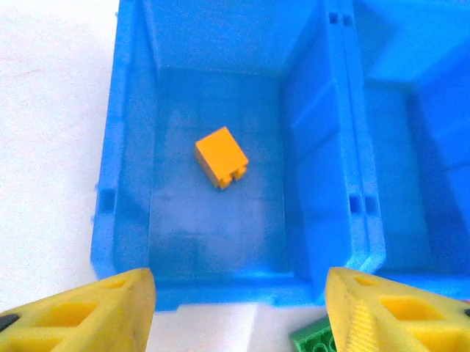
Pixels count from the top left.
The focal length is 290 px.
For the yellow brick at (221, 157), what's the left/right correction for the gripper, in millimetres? left 15 millimetres
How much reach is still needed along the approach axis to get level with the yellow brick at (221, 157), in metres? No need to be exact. roughly 0.16 metres
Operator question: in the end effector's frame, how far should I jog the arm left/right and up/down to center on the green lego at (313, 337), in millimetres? right 63 millimetres and down 153 millimetres
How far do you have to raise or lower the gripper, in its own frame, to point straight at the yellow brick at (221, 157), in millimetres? down 22 millimetres
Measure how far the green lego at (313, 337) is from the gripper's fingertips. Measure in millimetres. roughly 187 millimetres
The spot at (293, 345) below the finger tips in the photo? yes
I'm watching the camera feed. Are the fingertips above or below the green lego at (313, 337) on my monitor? above
